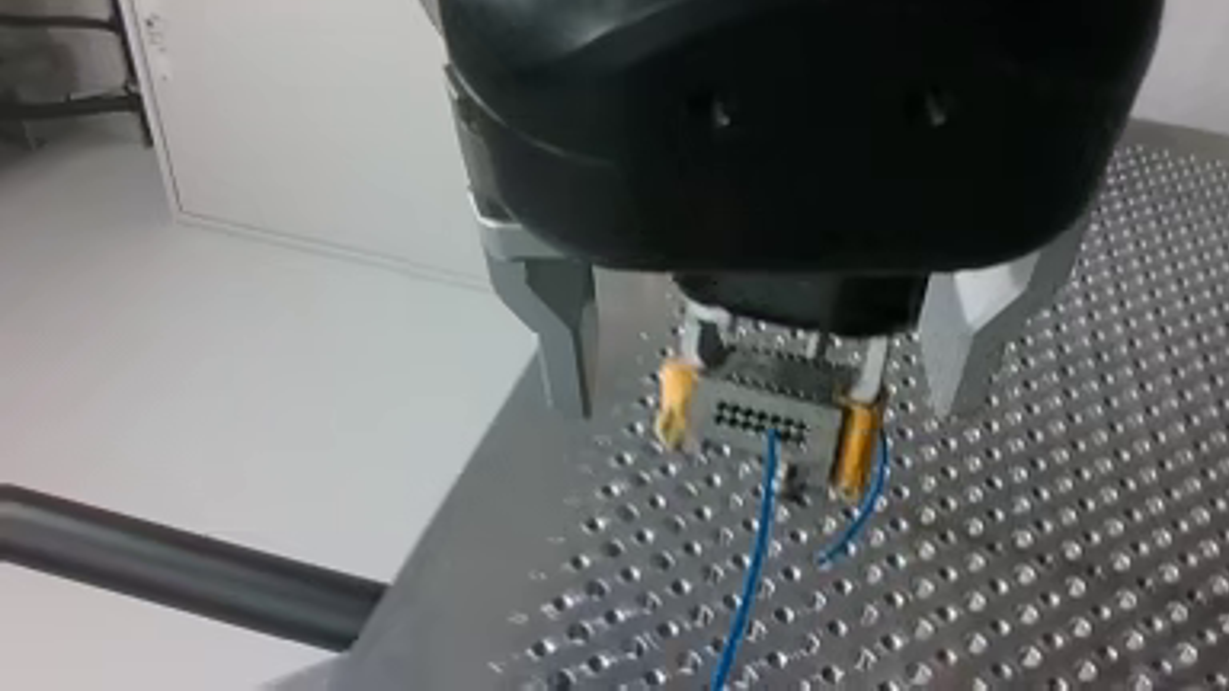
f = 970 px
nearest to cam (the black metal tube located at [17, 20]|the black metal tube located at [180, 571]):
The black metal tube located at [180, 571].
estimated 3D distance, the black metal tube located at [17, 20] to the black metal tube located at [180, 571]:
74 inches.
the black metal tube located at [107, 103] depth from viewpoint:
73 inches.
